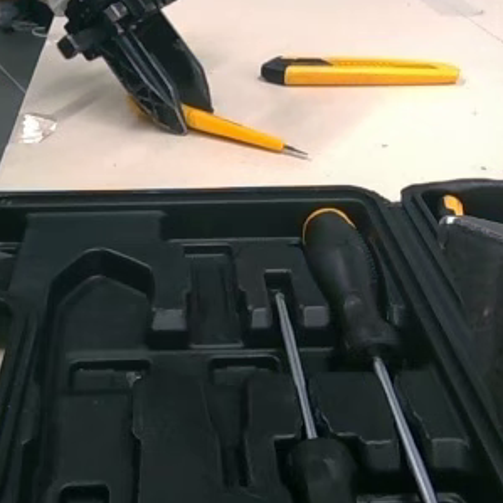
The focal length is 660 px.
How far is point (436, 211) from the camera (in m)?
0.294
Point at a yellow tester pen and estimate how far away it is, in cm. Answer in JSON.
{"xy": [280, 69], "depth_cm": 48.1}
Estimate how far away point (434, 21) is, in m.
0.621
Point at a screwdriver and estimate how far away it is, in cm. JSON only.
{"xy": [335, 249], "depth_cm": 26.4}
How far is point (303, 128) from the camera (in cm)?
42.3
